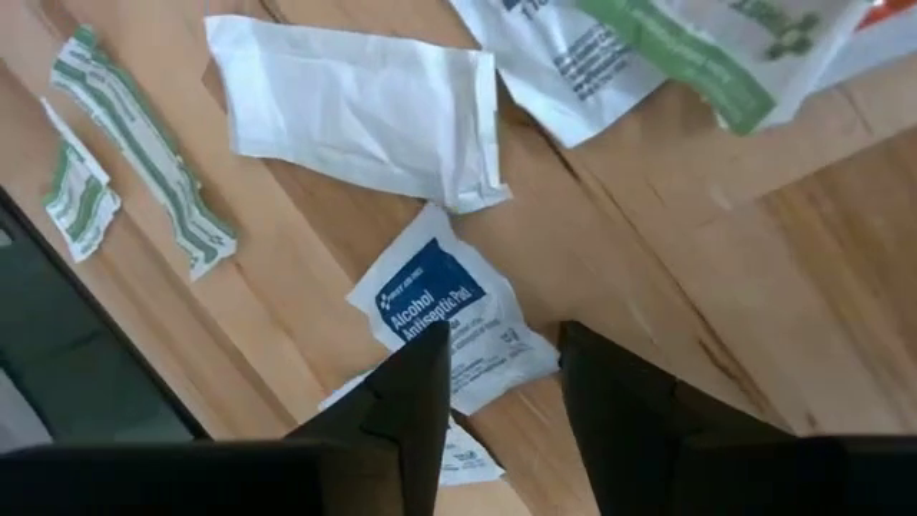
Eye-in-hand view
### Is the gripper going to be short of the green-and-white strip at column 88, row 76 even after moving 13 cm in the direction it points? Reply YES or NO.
NO

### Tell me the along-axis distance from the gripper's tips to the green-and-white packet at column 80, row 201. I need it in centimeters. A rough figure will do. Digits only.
10

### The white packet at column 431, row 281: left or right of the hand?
left

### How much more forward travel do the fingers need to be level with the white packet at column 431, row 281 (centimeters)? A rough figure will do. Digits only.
2

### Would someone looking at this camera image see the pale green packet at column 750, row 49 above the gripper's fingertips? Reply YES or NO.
YES

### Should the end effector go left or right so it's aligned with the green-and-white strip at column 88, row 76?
left

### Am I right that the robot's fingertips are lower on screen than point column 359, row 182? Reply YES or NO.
YES

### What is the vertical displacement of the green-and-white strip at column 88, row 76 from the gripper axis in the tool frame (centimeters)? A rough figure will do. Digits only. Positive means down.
-6

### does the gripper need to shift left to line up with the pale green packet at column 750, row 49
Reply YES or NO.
NO

